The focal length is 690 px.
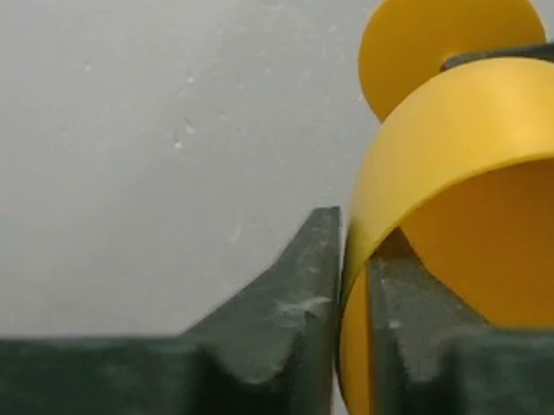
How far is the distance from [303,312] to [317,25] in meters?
0.49

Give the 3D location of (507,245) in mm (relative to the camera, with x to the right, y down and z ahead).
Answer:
(56, 9, 165)

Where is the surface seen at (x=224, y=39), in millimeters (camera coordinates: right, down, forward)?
(-39, -127, 521)

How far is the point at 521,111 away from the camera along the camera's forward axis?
0.12 metres

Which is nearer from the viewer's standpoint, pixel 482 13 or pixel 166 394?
pixel 166 394

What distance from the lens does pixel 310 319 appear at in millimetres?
92

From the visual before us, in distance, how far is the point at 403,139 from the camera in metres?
0.14

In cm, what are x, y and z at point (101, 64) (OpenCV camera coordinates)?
(-12.1, -10.0, 48.9)

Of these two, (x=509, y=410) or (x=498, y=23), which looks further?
(x=498, y=23)

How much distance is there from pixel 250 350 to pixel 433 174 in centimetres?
5.3

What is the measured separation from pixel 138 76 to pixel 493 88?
399 mm

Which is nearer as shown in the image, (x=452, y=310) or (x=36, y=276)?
(x=452, y=310)

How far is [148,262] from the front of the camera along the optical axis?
512 mm

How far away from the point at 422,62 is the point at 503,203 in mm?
99

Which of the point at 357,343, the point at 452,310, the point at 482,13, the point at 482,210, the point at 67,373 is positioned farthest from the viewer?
the point at 482,13

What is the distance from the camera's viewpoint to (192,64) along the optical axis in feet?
1.69

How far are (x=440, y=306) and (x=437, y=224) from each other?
0.262 ft

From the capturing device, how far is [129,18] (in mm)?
494

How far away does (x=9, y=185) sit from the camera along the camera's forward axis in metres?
0.47

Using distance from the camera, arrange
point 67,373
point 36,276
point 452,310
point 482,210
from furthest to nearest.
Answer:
point 36,276, point 482,210, point 452,310, point 67,373

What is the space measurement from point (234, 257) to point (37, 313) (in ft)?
0.46

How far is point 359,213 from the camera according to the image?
0.13m

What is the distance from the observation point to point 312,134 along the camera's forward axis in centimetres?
55.5
